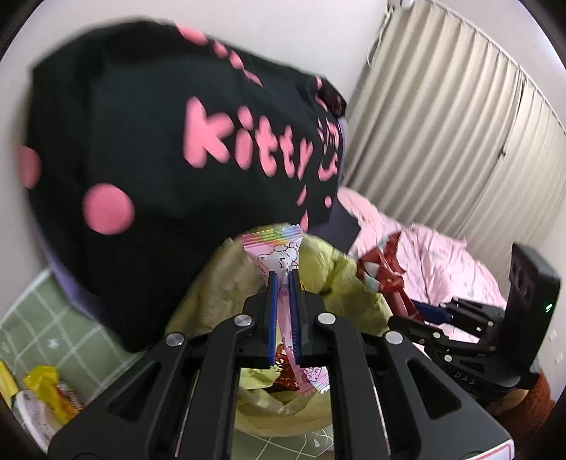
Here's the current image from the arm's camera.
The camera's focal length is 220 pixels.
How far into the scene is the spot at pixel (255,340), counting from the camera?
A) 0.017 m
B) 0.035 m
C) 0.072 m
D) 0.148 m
C) 0.072 m
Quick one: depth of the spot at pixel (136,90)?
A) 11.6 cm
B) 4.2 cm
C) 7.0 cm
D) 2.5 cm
A) 11.6 cm
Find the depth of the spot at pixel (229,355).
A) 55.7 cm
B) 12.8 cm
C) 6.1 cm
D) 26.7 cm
C) 6.1 cm
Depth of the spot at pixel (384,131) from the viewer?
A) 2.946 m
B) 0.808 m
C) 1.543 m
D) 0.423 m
C) 1.543 m
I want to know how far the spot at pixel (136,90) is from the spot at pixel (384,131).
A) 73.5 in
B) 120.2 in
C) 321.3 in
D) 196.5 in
A) 73.5 in
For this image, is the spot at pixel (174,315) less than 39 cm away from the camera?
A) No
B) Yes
B) Yes
